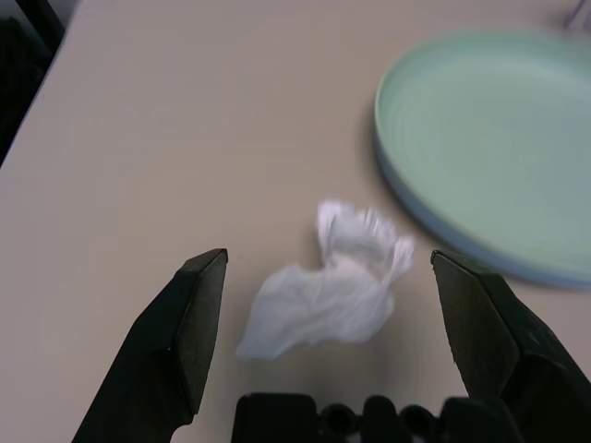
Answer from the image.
depth of the spot at pixel (199, 55)
Give it in inches. Answer: The z-distance from the camera to the spot at pixel (199, 55) is 12 inches.
Let me know the depth of the spot at pixel (288, 261). Give it in inches. Answer: The range from the camera to the spot at pixel (288, 261) is 8 inches.
distance camera the spot at pixel (263, 425)
Give it in inches. Answer: The distance between the lens and the spot at pixel (263, 425) is 2 inches.
Which is at less depth: the spot at pixel (159, 311) or the spot at pixel (240, 208)? Answer: In the depth comparison of the spot at pixel (159, 311) and the spot at pixel (240, 208), the closer one is the spot at pixel (159, 311).
Which is the more distant of the spot at pixel (577, 325) and the spot at pixel (138, 73)? Answer: Depth comparison of the spot at pixel (577, 325) and the spot at pixel (138, 73): the farther is the spot at pixel (138, 73).
